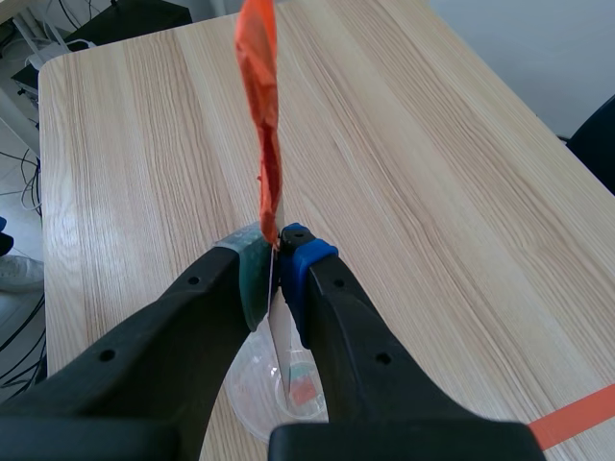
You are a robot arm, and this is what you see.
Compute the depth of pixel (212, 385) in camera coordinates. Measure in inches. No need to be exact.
Approximately 4 in.
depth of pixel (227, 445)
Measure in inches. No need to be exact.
Looks like 12 in.
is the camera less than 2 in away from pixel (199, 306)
No
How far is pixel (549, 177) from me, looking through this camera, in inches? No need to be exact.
About 17 in.
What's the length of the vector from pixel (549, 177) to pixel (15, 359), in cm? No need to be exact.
Close to 125 cm.
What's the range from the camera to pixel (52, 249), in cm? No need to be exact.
It's 40 cm away.
